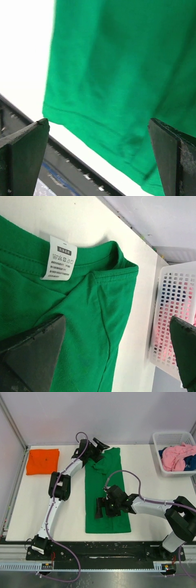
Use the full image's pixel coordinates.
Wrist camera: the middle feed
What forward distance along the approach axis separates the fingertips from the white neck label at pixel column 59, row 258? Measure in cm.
1.7 cm
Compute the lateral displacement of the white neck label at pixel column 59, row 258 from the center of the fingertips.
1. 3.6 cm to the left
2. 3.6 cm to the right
1.
